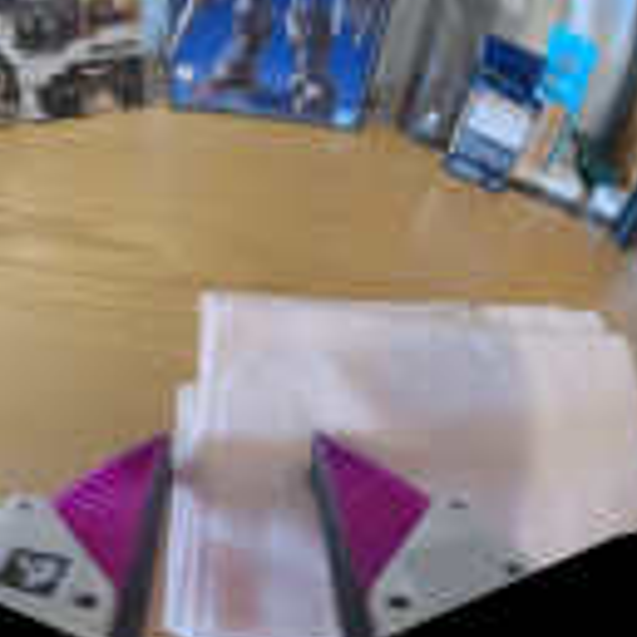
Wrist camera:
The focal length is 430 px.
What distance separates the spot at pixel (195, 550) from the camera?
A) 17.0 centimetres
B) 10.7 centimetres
A) 17.0 centimetres
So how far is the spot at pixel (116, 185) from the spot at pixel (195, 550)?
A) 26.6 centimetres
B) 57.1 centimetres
A) 26.6 centimetres
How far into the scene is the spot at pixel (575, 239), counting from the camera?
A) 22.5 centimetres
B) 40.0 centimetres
B) 40.0 centimetres
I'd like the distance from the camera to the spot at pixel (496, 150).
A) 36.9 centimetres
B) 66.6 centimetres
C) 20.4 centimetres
A) 36.9 centimetres
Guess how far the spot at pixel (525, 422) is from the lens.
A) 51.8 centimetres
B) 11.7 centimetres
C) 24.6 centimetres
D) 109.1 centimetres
C) 24.6 centimetres
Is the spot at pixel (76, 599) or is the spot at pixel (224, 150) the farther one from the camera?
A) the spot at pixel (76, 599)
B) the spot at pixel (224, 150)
B) the spot at pixel (224, 150)
